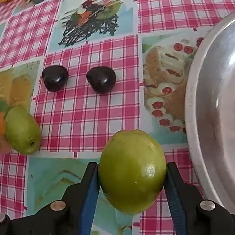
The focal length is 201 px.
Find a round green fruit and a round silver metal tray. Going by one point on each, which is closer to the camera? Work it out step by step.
Round green fruit: at (132, 170), depth ≈ 9.7 cm
Round silver metal tray: at (215, 74), depth ≈ 15.4 cm
Comparison: 9.7 < 15.4
Closer: round green fruit
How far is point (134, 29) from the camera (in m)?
0.208
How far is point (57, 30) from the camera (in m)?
0.244
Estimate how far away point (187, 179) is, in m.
0.147
